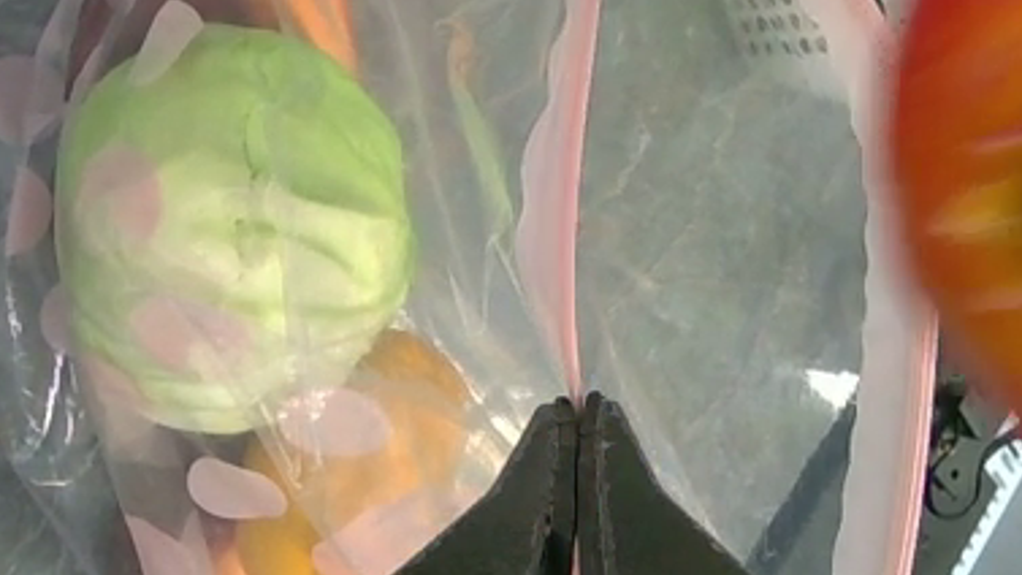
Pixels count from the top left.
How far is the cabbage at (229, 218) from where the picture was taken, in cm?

22.5 cm

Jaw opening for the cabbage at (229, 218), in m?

0.085 m

